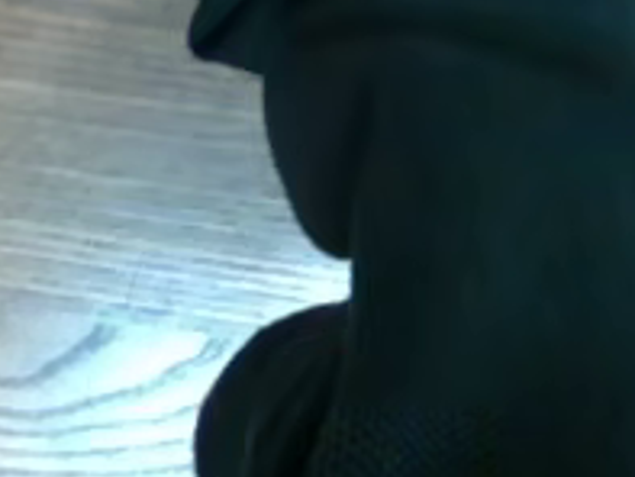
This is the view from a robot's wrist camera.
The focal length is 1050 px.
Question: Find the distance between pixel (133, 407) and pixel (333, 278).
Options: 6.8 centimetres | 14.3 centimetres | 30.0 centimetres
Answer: 6.8 centimetres

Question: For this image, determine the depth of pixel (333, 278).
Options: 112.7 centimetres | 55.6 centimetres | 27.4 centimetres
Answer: 27.4 centimetres

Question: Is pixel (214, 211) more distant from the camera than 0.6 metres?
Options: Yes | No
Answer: No

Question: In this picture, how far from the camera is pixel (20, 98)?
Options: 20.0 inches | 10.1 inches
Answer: 10.1 inches

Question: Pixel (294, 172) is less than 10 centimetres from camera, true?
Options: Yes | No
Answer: No

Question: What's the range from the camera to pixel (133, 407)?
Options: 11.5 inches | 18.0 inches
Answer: 11.5 inches

